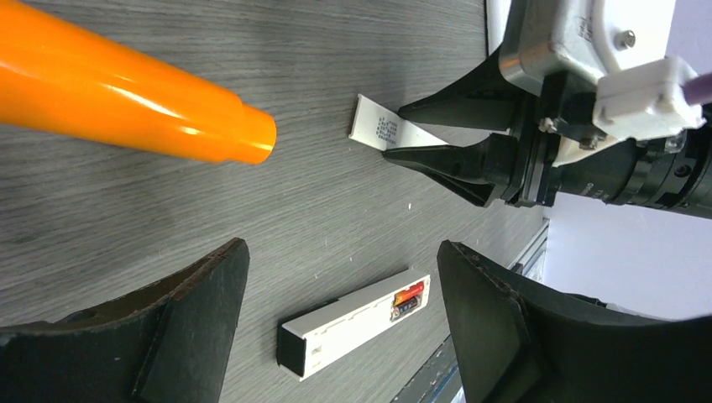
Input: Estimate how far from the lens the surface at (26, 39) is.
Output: About 9.1 cm from the camera.
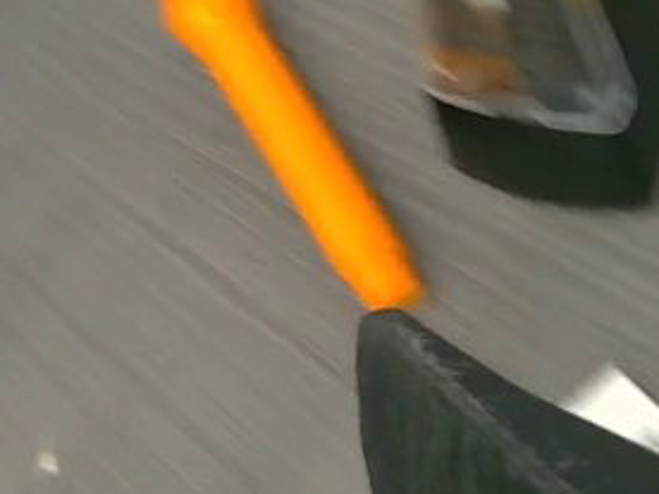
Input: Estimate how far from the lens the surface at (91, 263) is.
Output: About 55.7 cm from the camera.
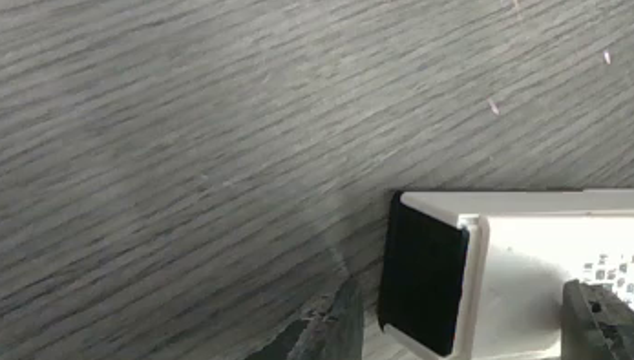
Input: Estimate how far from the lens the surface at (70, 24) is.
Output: About 12.2 cm from the camera.
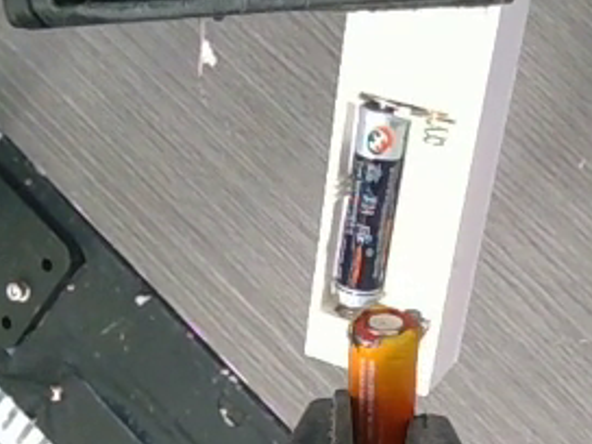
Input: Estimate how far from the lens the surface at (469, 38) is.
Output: About 16.7 cm from the camera.
